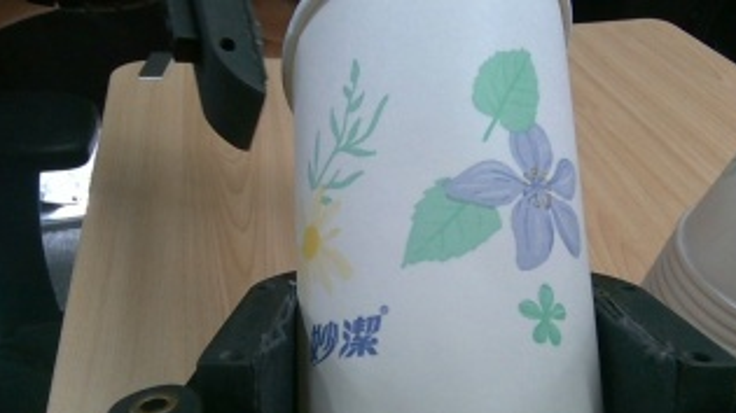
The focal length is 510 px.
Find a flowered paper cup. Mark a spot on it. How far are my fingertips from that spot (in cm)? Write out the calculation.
Where the fingertips would meet: pixel (436, 309), depth ~ 11.2 cm
Flowered paper cup: pixel (449, 383), depth ~ 7.5 cm
Ahead = object depth - fingertip depth = 7.5 - 11.2 = -3.7 cm
Right of the fingertips ~ -0.1 cm
Down from the fingertips ~ 0.9 cm
Straight-line distance = sqrt(ahead**2 + right**2 + down**2) = sqrt((-3.7)**2 + (-0.1)**2 + 0.9**2) = 3.8 cm
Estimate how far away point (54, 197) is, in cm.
120.2
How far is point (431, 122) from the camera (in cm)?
7.9
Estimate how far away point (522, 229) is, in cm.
7.8
